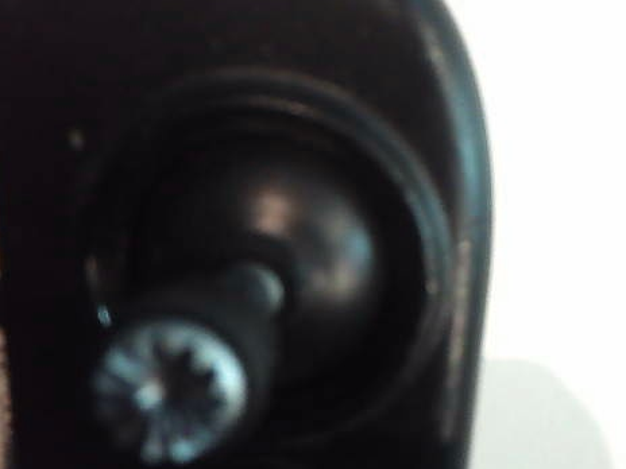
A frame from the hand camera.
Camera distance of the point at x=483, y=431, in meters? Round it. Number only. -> 0.10
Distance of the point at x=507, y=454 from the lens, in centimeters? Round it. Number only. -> 10
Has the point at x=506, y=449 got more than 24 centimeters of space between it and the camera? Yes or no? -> No.
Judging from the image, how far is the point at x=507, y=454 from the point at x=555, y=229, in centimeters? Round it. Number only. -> 4
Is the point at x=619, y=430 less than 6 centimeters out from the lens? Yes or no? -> No.
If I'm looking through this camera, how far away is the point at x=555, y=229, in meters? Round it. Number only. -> 0.09
